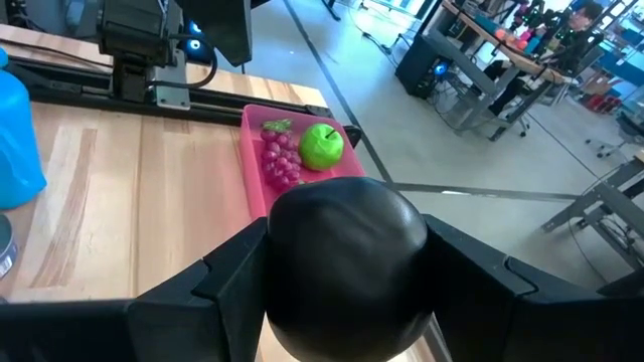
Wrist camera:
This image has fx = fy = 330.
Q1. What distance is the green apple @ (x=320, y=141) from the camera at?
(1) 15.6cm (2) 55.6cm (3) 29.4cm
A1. (2)

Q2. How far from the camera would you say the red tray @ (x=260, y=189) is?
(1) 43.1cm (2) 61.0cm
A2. (1)

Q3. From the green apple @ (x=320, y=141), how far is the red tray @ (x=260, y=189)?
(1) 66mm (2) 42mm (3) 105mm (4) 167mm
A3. (4)

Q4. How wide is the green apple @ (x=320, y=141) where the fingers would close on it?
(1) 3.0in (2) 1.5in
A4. (1)

